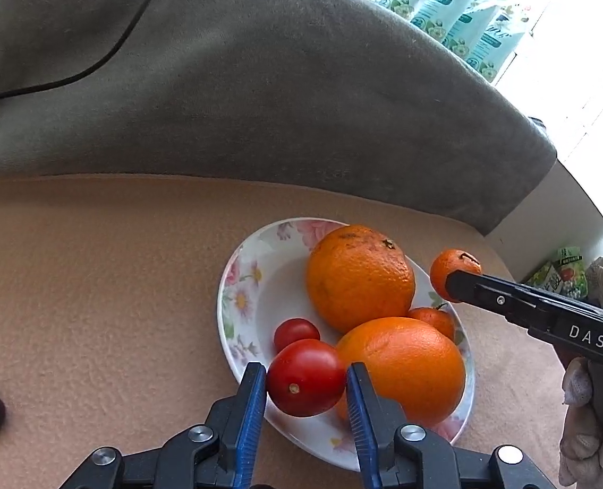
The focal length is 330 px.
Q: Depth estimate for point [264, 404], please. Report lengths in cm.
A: Looks like 10.3 cm.
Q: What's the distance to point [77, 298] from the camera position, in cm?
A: About 15.5 cm.
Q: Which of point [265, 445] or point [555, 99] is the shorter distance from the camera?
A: Point [265, 445], by the look of it.
